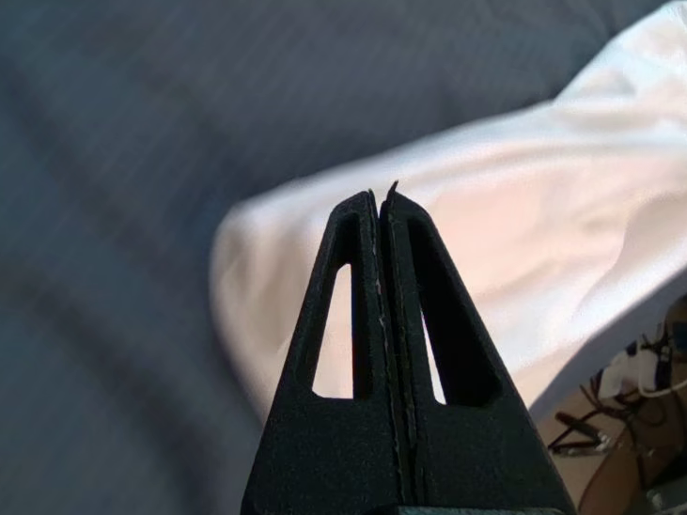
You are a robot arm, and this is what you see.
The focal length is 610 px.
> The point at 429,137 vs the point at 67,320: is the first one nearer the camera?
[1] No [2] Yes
1
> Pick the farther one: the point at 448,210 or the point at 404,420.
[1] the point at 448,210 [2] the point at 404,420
1
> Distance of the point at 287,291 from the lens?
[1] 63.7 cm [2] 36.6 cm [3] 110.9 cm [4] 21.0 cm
4
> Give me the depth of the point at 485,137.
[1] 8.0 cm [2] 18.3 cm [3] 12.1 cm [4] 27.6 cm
4
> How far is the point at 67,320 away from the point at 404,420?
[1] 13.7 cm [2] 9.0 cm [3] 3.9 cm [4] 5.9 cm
1
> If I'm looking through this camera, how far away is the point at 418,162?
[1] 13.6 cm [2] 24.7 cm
2
